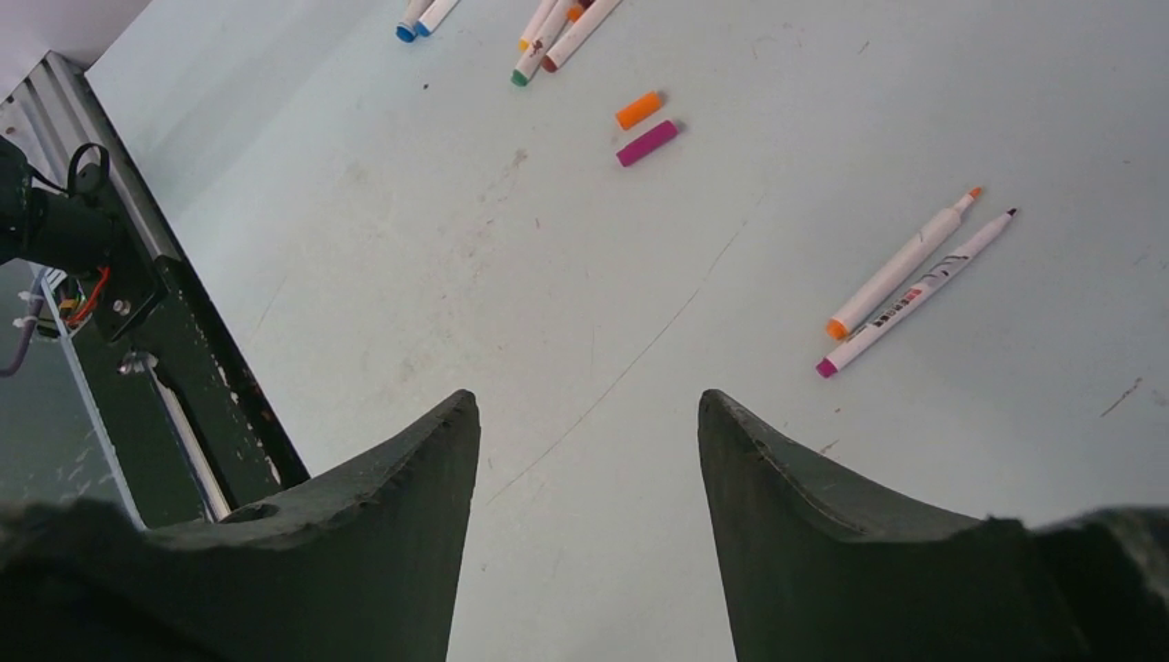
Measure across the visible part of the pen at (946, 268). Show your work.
True size ≈ 13.5 cm
Opposite edges: (820, 374), (1016, 211)
Size in pixels = √((1016 − 820)² + (374 − 211)²) = 255 px
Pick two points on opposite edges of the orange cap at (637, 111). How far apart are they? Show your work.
True size ≈ 3.1 cm
Opposite edges: (620, 122), (659, 97)
Size in pixels = √((659 − 620)² + (122 − 97)²) = 46 px
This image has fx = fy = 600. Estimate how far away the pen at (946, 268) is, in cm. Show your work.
Depth = focal length × true size / size in pixels = 600 × 13.5 / 255 = 31.8 cm
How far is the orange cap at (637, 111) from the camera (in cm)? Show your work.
Depth = focal length × true size / size in pixels = 600 × 3.1 / 46 = 40.4 cm
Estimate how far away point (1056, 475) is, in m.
0.28
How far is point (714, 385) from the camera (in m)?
0.35
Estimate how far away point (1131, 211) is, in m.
0.30
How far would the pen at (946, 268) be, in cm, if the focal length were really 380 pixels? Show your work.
Depth = focal length × true size / size in pixels = 380 × 13.5 / 255 = 20.1 cm
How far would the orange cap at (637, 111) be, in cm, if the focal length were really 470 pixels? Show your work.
Depth = focal length × true size / size in pixels = 470 × 3.1 / 46 = 31.7 cm
